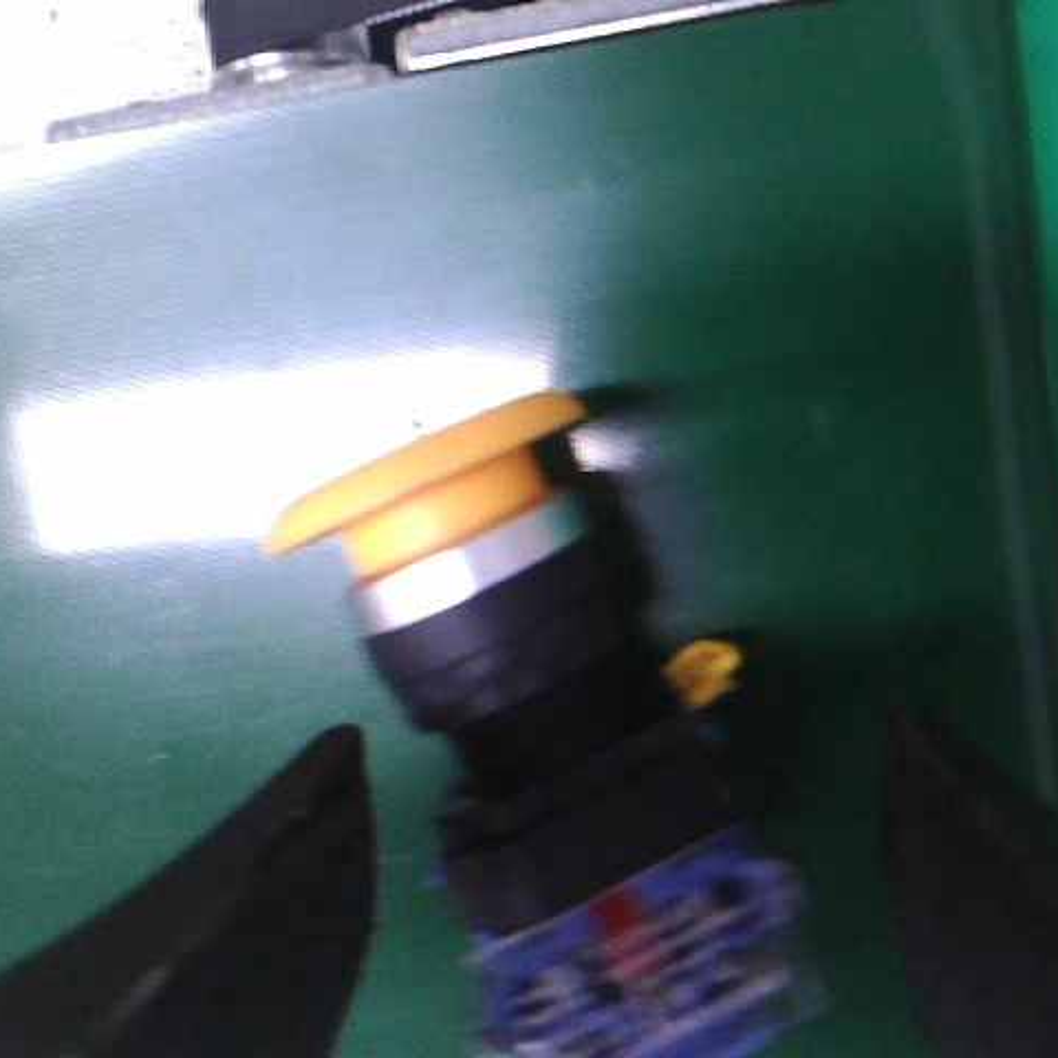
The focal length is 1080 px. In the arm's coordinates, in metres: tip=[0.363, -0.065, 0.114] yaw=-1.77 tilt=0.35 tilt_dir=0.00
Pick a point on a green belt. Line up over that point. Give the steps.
Green belt: pixel (801, 287)
Going straight down, the gripper lands at: (649, 775)
Offset right in the picture ≈ 0.020 m
Offset up in the picture ≈ 0.060 m
Picture right, in the arm's axes = (cos(yaw), sin(yaw)) = (cos(-1.77), sin(-1.77)) = (-0.198, -0.980)
Picture up, in the arm's axes = (-sin(yaw), cos(yaw)) = (0.980, -0.198)
Move = offset right * picture right + offset up * picture up = 0.020 * (-0.198, -0.980) + 0.060 * (0.980, -0.198) = (0.055, -0.031) m
New position = tip + move = (0.363, -0.065) + (0.055, -0.031) = (0.418, -0.096) m
Length of the move = sqrt(0.055^2 + (-0.031)^2) = 0.063 m
Lined up already (within 0.02 m)? 0.063 >= 0.02, so no
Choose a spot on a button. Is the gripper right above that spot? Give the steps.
Button: pixel (514, 728)
Going straight down, the gripper lands at: (649, 775)
Offset right in the picture ≈ -0.016 m
Offset up in the picture ≈ 0.005 m
Picture right, in the arm's axes = (cos(yaw), sin(yaw)) = (cos(-1.77), sin(-1.77)) = (-0.198, -0.980)
Picture up, in the arm's axes = (-sin(yaw), cos(yaw)) = (0.980, -0.198)
Move = offset right * picture right + offset up * picture up = -0.016 * (-0.198, -0.980) + 0.005 * (0.980, -0.198) = (0.008, 0.015) m
New position = tip + move = (0.363, -0.065) + (0.008, 0.015) = (0.371, -0.050) m
Length of the move = sqrt(0.008^2 + 0.015^2) = 0.017 m
Lined up (within 0.02 m)? 0.017 < 0.02, so yes
